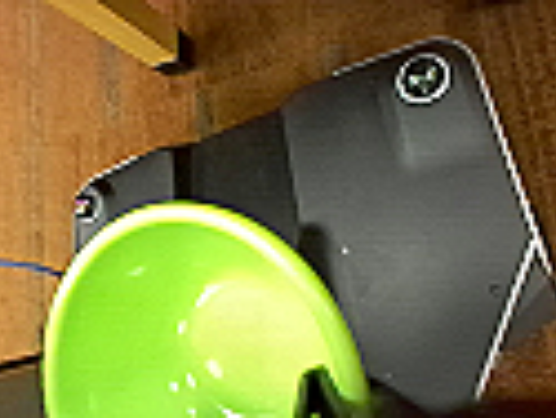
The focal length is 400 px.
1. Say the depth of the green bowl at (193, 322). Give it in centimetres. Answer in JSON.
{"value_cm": 17}
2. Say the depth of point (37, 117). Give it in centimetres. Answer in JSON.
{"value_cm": 119}
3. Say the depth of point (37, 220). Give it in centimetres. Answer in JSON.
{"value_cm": 116}
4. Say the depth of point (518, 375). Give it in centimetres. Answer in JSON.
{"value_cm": 61}
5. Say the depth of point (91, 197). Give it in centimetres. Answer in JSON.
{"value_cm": 65}
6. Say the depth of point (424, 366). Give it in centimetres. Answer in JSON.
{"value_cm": 38}
